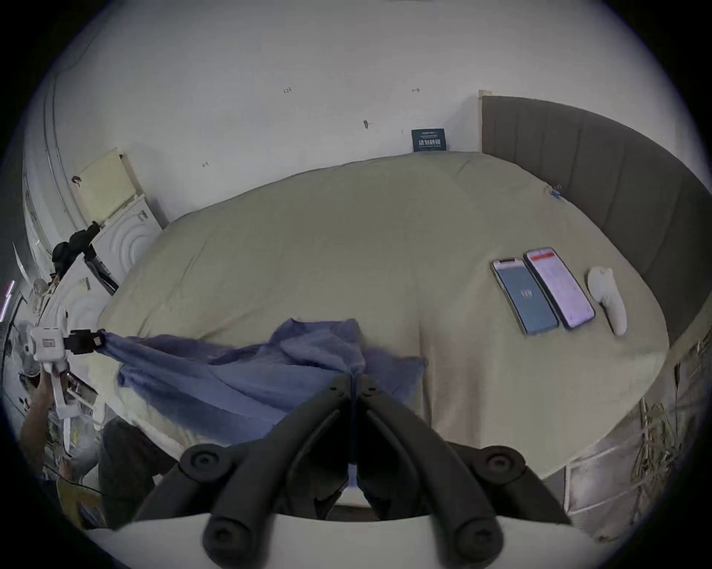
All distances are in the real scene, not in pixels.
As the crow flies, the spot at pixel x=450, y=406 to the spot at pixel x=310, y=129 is 118.4 cm.
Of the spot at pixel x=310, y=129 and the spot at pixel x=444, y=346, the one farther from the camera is the spot at pixel x=310, y=129.
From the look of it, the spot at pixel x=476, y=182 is 51.3 cm from the camera.
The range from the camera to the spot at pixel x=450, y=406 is 19.3 cm.
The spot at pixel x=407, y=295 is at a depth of 30.7 cm.
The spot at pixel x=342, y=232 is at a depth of 45.7 cm.
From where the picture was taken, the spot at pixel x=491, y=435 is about 15.7 cm away.
